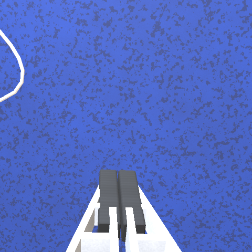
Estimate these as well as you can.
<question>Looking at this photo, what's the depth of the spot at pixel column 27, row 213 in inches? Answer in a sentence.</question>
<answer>From the lens, the spot at pixel column 27, row 213 is about 9.8 inches away.</answer>
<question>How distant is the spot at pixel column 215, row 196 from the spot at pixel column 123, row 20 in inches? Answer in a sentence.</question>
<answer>Measured in 3D, the distance from the spot at pixel column 123, row 20 to the spot at pixel column 215, row 196 is 6.7 inches.</answer>
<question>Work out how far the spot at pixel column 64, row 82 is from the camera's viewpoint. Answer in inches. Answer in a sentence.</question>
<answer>Along the camera's viewing axis, the spot at pixel column 64, row 82 is 8.8 inches out.</answer>
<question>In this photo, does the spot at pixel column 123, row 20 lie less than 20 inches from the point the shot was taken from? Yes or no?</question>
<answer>yes</answer>
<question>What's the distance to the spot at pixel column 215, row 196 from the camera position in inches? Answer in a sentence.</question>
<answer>The scene depth at the spot at pixel column 215, row 196 is 9.5 inches.</answer>
